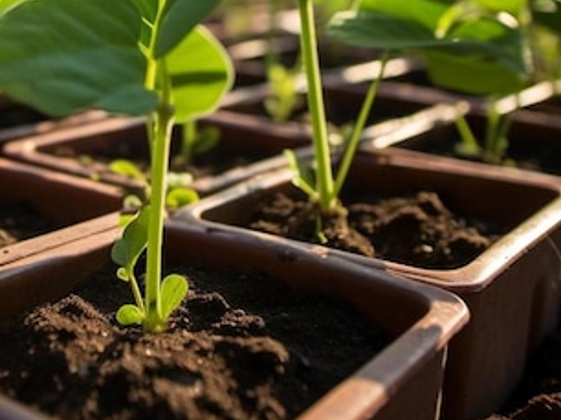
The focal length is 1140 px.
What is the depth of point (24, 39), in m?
0.237
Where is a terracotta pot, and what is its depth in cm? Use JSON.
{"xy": [132, 143], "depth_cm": 46.1}
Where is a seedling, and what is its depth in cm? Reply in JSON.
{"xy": [138, 33], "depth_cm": 24.5}
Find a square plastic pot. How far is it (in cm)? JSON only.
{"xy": [554, 165], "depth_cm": 43.8}
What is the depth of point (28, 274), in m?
0.288
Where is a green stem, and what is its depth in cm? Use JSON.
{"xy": [158, 200], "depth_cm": 26.5}
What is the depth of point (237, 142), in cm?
45.2
